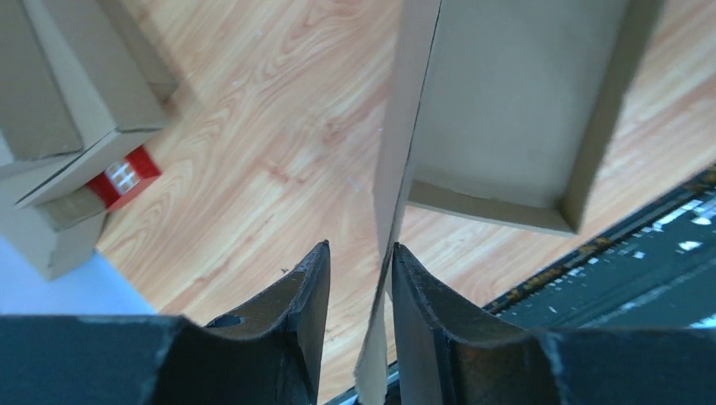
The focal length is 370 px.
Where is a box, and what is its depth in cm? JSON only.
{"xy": [515, 78], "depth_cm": 36.0}
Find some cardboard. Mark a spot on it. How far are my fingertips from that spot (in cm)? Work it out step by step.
Where the fingertips would meet: pixel (361, 248), depth ≈ 14.9 cm
Cardboard: pixel (53, 229), depth ≈ 43.4 cm
Ahead = object depth - fingertip depth = 43.4 - 14.9 = 28.5 cm
Right of the fingertips ≈ -37.3 cm
Down from the fingertips ≈ 1.2 cm
Total distance = sqrt(ahead^2 + right^2 + down^2) = sqrt(28.5^2 + (-37.3)^2 + 1.2^2) = 47.0 cm
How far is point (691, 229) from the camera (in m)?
0.36
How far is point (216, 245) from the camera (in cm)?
50.3
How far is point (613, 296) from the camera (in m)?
0.39
